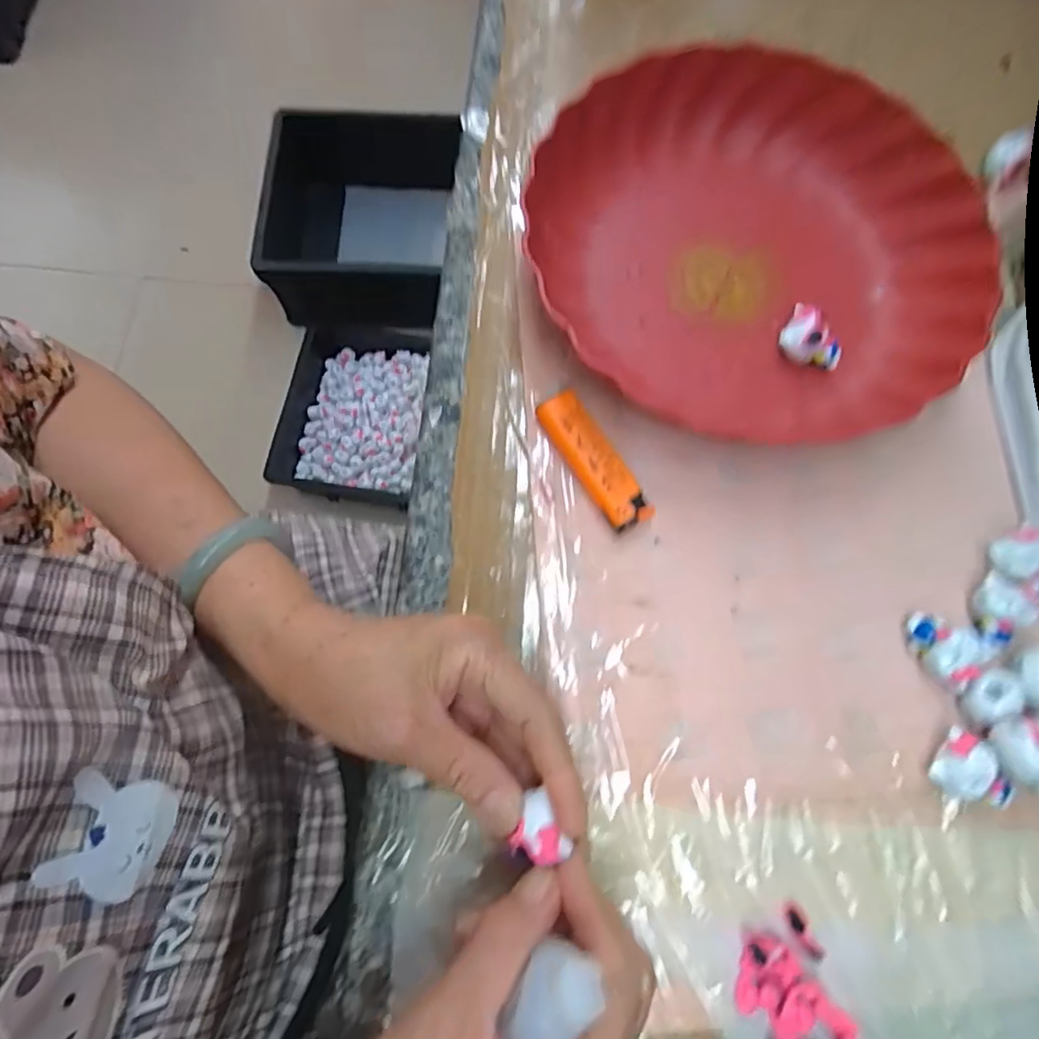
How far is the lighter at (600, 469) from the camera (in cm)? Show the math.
Endpoints: (548, 398), (638, 523)
Physical size ≈ 8.0 cm
Size in the image = √((638 - 548)² + (523 - 398)²) = 154 px
Focal length ≈ 590 px
Depth = focal length × physical size / size in the image = 590 × 8.0 / 154 = 30.6 cm
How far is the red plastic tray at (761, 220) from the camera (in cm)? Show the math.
Endpoints: (526, 244), (997, 244)
Physical size ≈ 26.6 cm
Size in the image = 997 - 526 = 471 px
Depth = focal length × physical size / size in the image = 590 × 26.6 / 471 = 33.3 cm
